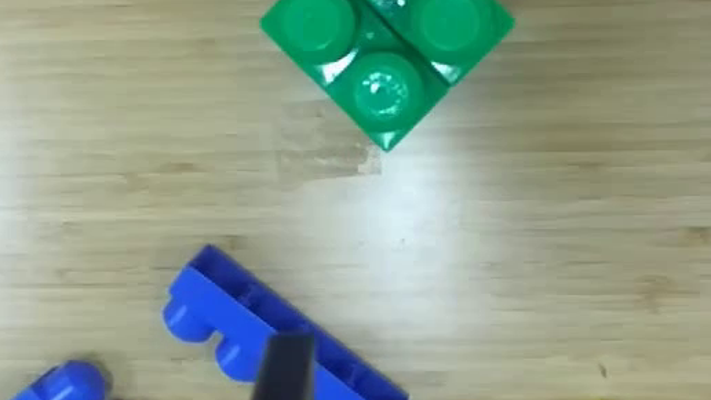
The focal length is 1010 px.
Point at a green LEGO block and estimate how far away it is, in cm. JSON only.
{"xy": [324, 26], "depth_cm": 32.5}
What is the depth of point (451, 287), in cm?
49.9
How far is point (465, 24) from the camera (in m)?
0.33
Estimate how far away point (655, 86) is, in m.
0.47
